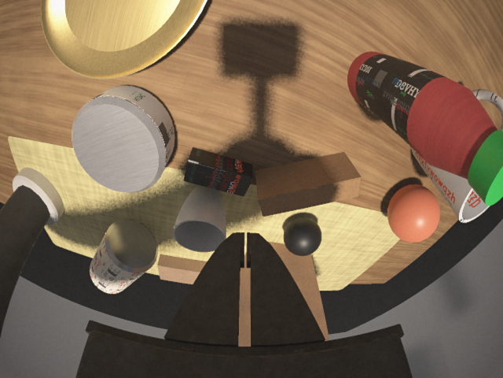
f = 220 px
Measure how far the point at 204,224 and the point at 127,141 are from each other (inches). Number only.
4
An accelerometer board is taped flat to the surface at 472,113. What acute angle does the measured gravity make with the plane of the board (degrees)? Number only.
22
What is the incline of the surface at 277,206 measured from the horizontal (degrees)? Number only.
0
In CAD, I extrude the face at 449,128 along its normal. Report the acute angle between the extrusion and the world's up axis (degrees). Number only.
68
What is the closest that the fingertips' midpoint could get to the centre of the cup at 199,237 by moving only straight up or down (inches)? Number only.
3
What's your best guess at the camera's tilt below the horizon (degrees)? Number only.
49
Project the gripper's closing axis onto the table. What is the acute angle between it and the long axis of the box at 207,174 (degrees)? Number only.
20
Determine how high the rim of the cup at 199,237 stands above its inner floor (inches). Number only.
2
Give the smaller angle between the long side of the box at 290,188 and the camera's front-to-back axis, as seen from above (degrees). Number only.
79
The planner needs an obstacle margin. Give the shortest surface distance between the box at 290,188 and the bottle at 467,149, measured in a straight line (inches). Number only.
2
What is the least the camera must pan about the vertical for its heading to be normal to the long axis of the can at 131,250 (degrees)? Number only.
45
